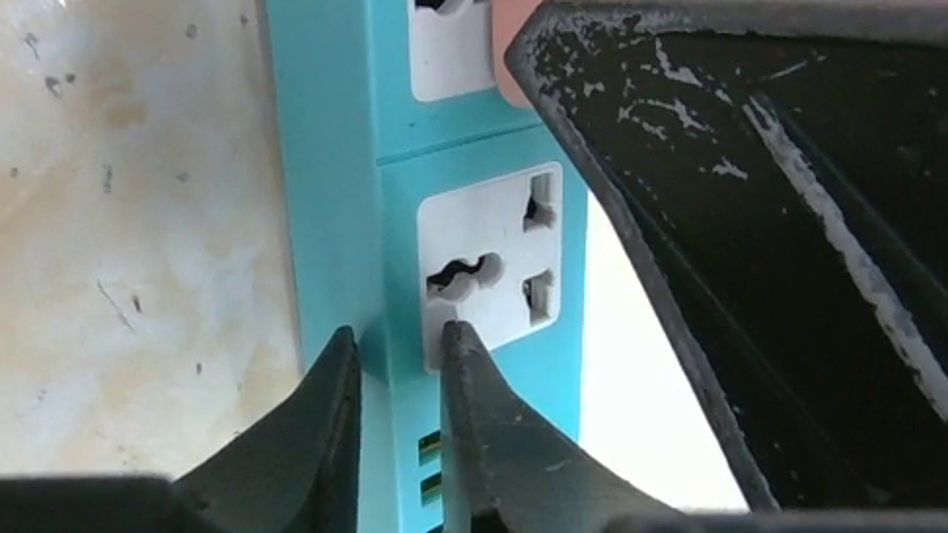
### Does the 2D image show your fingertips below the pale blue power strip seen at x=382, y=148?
Yes.

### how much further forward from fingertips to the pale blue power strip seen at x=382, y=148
Approximately 13 mm.

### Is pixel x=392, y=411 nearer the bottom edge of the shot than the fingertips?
Yes.

